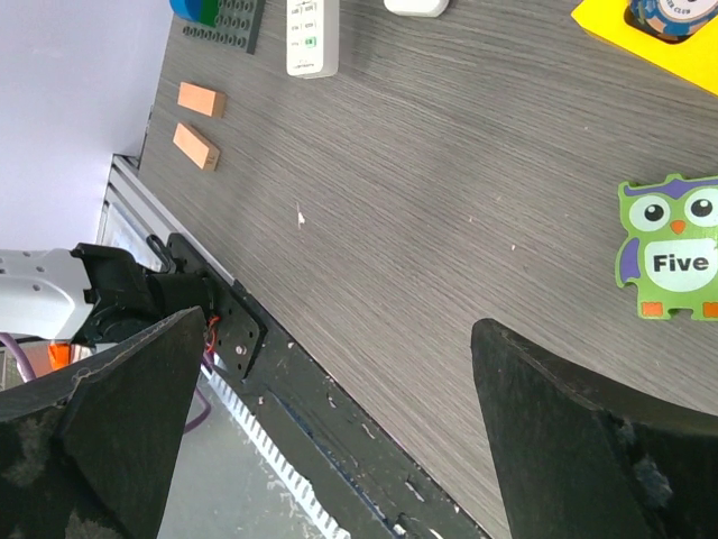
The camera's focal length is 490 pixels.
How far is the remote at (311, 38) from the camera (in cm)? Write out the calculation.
Actual size: about 3.8 cm
Opposite edges: (287, 38), (338, 39)
Size in the image = sqrt((338 - 287)^2 + (39 - 38)^2) = 51 px
Depth = focal length * actual size / size in the image = 490 * 3.8 / 51 = 36.5 cm
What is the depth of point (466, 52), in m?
0.32
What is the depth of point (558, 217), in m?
0.28
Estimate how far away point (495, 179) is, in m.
0.31
